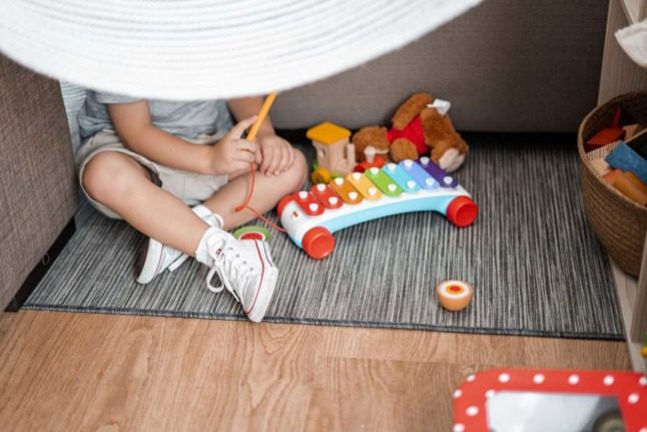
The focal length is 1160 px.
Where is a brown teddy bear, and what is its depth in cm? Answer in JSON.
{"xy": [415, 135], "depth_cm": 199.4}
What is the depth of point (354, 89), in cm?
203.0
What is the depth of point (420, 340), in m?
1.62
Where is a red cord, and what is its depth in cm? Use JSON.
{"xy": [249, 198], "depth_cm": 187.2}
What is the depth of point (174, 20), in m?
0.96
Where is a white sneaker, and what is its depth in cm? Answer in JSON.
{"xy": [242, 272], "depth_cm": 168.1}
